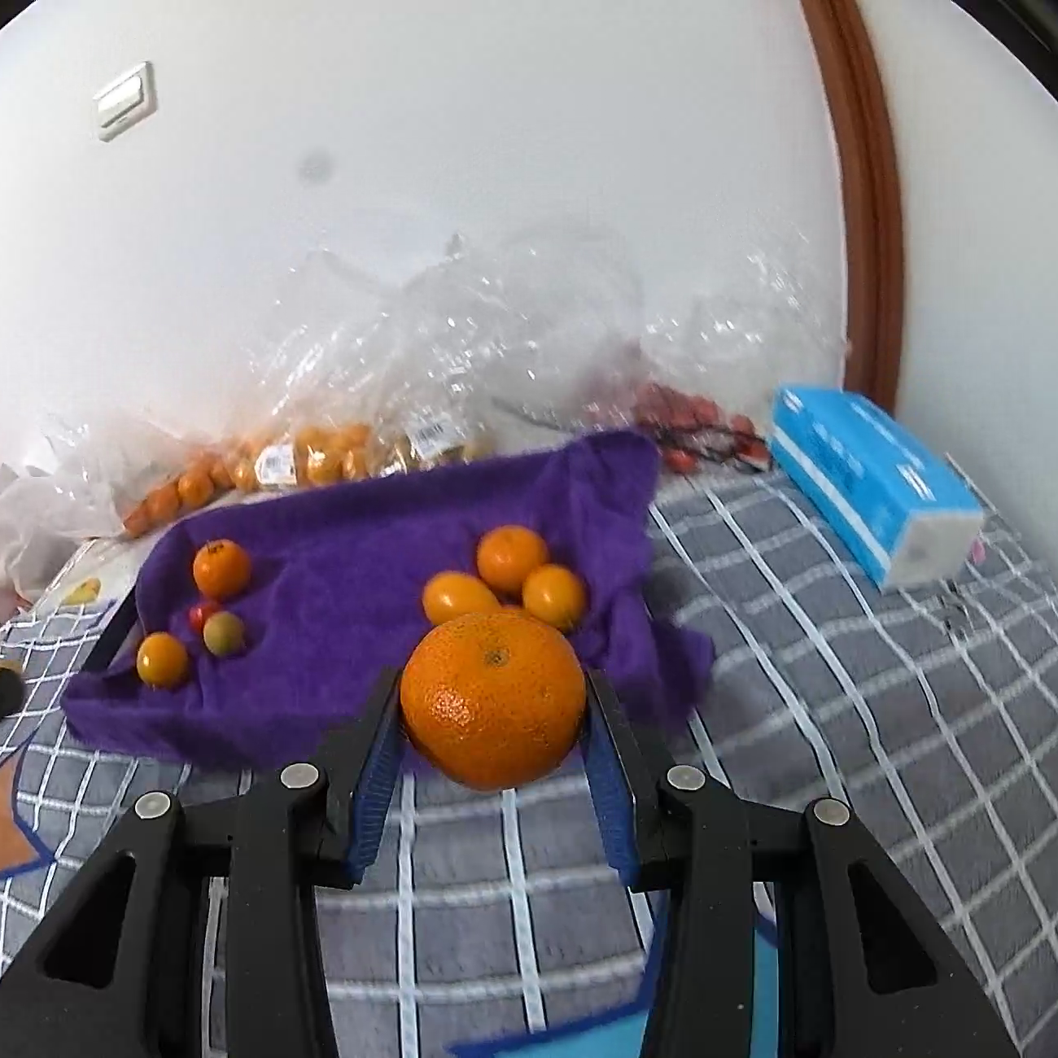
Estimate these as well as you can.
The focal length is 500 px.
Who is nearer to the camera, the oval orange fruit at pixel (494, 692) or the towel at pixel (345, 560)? The oval orange fruit
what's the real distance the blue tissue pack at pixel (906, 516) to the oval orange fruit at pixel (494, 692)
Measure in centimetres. 23.2 centimetres
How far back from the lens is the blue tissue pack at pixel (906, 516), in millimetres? 189 millimetres
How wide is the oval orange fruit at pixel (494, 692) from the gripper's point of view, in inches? 1.5 inches
